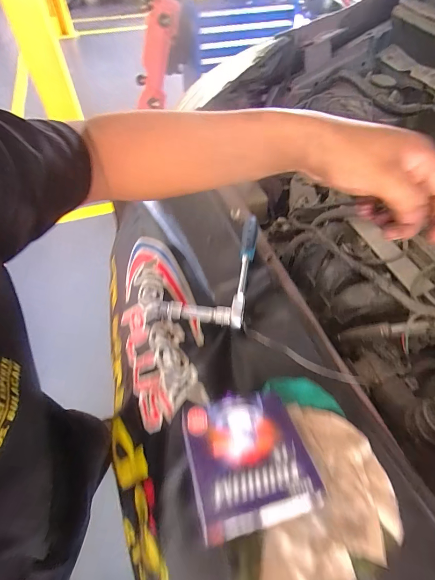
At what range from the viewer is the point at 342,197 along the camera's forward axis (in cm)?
69.4

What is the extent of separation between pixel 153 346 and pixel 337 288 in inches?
13.65

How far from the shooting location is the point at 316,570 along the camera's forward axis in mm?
258

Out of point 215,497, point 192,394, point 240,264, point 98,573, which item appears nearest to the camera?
point 215,497

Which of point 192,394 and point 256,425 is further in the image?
point 192,394

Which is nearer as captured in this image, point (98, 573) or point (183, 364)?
point (183, 364)

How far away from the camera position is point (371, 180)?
0.247m

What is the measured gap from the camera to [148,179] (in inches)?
13.47

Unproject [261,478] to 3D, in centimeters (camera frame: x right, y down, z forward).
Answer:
(3.7, 15.8, 26.7)

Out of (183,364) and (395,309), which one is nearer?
(183,364)

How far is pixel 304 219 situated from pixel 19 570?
65.9cm

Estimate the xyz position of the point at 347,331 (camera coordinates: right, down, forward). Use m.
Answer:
(0.203, 0.065, 0.497)

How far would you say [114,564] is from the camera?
3.482ft

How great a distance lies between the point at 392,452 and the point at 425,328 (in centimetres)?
21.9

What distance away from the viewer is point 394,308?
49.2 centimetres

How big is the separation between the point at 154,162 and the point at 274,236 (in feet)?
1.242

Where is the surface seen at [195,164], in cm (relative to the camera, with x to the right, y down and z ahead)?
(-2.2, -12.4, 31.5)

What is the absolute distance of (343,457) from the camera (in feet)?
1.007

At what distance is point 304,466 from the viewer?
276 mm

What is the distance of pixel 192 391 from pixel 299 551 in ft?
0.534

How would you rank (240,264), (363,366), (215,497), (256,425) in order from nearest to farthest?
(215,497) → (256,425) → (240,264) → (363,366)

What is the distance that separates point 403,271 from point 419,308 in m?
0.090

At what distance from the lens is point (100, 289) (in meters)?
0.891
